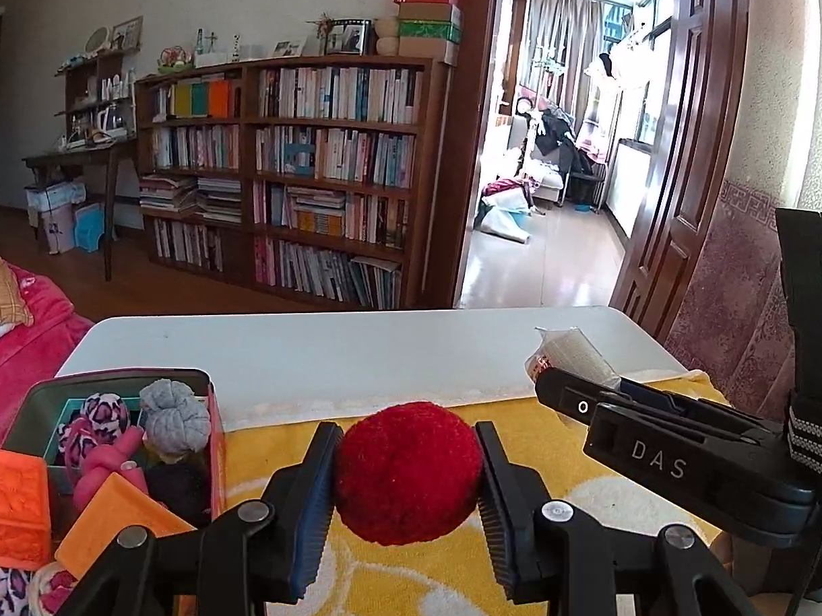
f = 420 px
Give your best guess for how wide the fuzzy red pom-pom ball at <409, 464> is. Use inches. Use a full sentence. In reality, the fuzzy red pom-pom ball at <409, 464> is 1.4 in wide.
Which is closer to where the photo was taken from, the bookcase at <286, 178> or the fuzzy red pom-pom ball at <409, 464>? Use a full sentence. Checking the bookcase at <286, 178> against the fuzzy red pom-pom ball at <409, 464>, the one with less depth is the fuzzy red pom-pom ball.
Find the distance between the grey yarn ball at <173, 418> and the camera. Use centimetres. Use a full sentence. Along the camera's viewing axis, the grey yarn ball at <173, 418> is 22.4 cm out.
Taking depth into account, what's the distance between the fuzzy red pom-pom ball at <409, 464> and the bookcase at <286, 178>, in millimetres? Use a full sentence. The real-world distance between the fuzzy red pom-pom ball at <409, 464> and the bookcase at <286, 178> is approximately 1780 mm.
